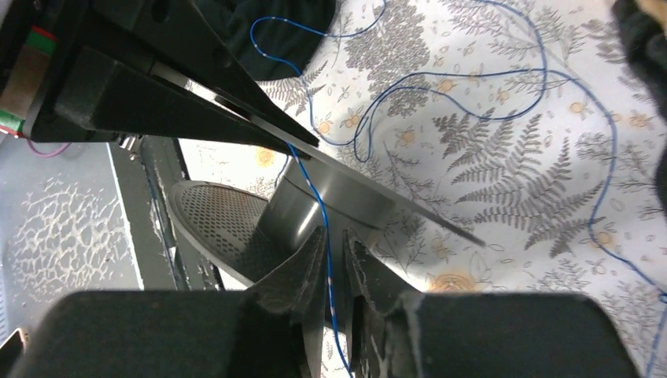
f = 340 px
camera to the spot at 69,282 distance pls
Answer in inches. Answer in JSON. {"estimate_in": 21}
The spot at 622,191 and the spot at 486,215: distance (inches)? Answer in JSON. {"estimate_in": 4}
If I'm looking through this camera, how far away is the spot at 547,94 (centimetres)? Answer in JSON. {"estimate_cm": 29}
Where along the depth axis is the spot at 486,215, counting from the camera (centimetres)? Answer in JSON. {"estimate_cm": 30}
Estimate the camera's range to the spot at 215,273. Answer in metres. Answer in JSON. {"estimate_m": 0.41}
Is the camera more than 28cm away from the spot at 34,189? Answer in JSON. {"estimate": true}
